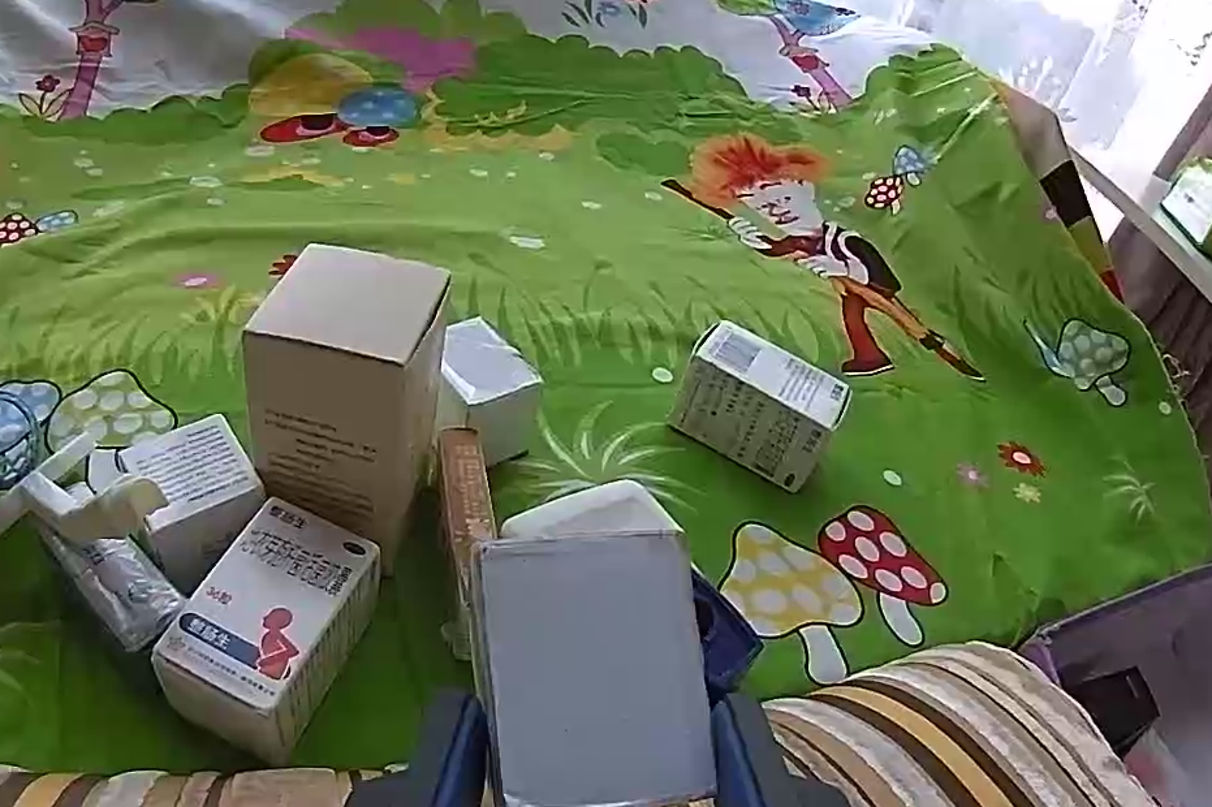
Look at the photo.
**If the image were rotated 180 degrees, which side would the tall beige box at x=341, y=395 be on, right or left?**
right

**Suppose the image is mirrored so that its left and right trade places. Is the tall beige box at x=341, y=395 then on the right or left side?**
right

